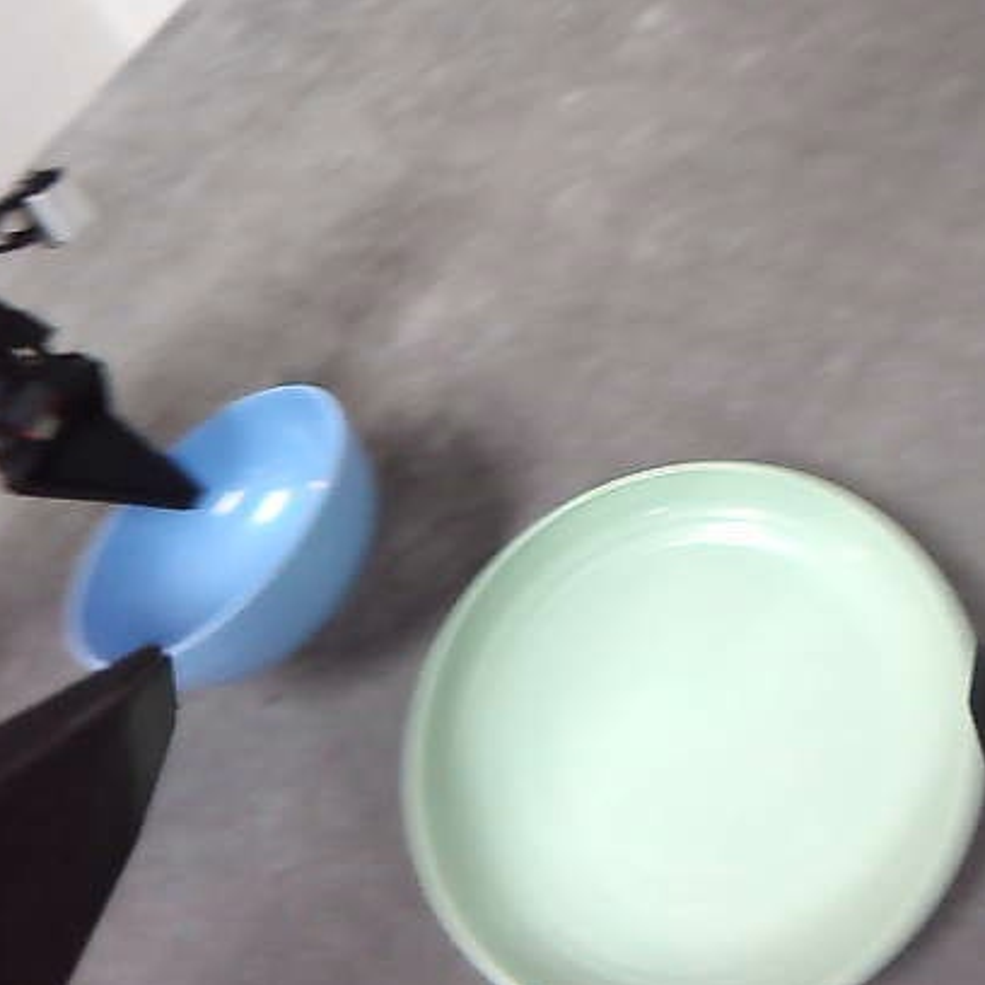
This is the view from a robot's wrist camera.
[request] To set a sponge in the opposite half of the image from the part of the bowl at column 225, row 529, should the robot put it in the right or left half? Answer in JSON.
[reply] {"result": "right"}
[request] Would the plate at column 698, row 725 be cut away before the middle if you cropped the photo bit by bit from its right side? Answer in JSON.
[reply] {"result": "yes"}
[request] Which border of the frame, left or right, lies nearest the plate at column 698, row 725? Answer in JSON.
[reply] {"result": "right"}
